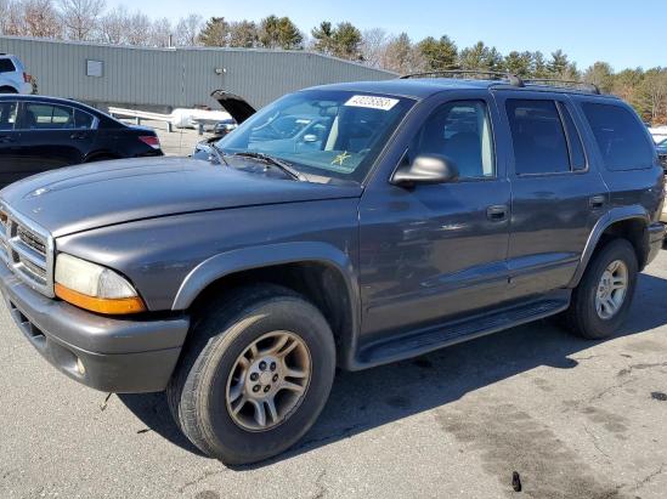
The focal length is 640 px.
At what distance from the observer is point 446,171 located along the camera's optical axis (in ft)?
10.6

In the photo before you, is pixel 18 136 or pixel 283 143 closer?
pixel 283 143

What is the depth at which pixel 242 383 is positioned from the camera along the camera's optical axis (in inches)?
116

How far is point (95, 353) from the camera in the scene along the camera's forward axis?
257cm

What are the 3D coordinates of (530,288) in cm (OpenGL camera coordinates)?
(133, -26, -432)

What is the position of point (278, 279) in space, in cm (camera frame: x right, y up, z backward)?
(-28, -15, -324)

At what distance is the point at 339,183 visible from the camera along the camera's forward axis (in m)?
3.28

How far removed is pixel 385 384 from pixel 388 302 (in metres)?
0.85

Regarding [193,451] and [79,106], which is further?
[79,106]

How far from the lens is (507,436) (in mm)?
3505

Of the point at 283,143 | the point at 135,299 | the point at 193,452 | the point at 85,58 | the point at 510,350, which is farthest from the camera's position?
the point at 85,58

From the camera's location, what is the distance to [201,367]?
2.77m

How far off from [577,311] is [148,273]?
3548 millimetres

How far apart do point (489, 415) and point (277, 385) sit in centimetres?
138

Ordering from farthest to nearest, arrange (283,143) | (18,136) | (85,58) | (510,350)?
(85,58)
(18,136)
(510,350)
(283,143)

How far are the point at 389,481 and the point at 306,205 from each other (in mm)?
1360

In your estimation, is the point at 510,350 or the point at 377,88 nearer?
the point at 377,88

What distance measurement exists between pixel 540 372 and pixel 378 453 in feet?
5.62

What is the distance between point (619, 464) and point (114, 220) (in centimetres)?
278

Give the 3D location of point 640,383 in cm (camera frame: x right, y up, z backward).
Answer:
(210, -91, -439)

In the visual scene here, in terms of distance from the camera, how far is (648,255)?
5322mm

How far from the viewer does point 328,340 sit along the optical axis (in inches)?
124

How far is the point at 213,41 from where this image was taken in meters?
77.9
